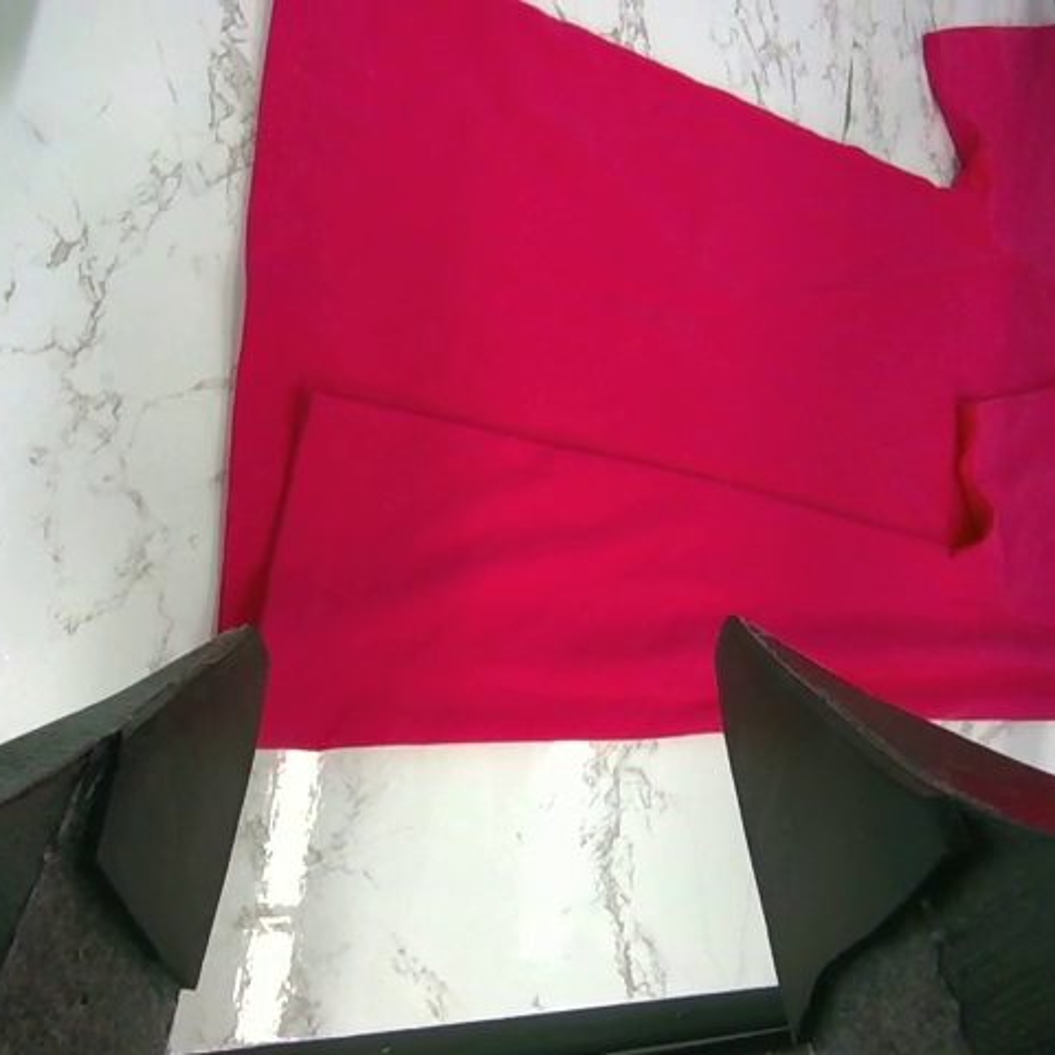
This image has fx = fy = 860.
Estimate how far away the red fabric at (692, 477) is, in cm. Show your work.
Actual size ≈ 32.1 cm
Edge pixels: (680, 78), (701, 728)
Size in the image = √((701 - 680)² + (728 - 78)²) = 650 px
Distance = focal length × actual size / size in the image = 860 × 32.1 / 650 = 42.5 cm
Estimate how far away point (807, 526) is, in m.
0.463
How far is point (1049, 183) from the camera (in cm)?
57.7
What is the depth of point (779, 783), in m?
0.113
